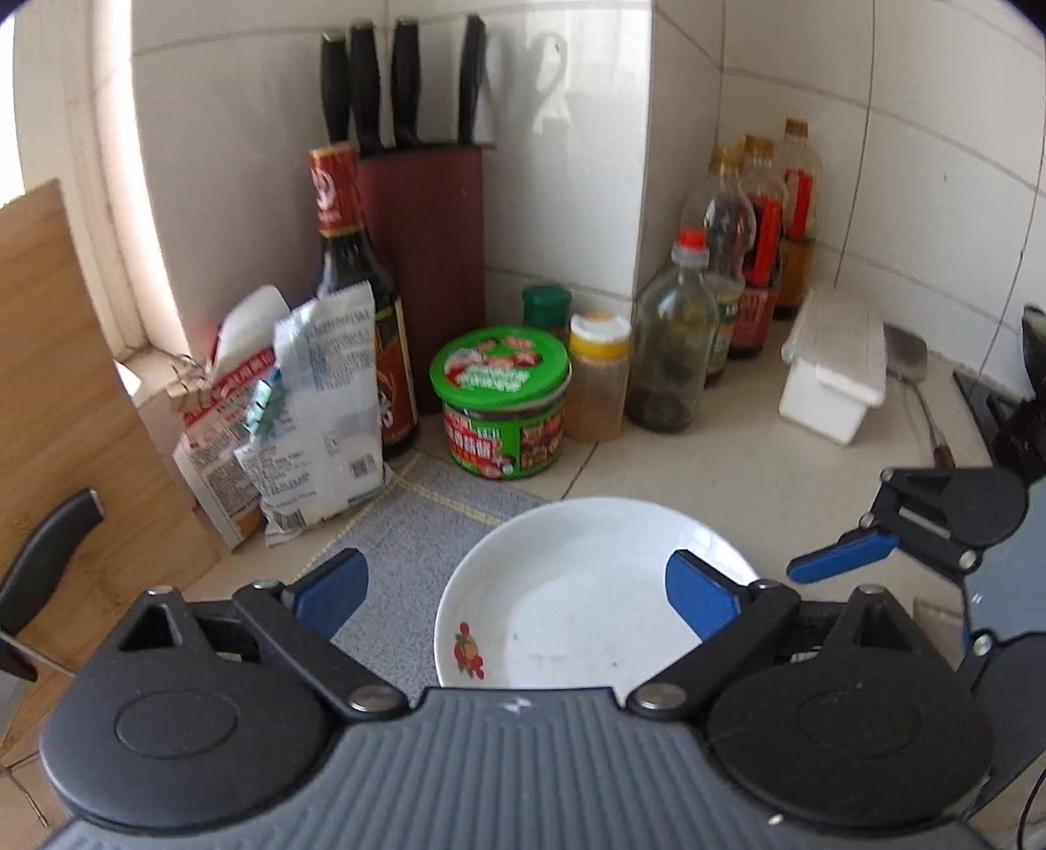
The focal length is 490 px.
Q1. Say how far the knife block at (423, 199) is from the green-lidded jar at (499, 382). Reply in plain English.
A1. approx 153 mm

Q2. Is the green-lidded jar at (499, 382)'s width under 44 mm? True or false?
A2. False.

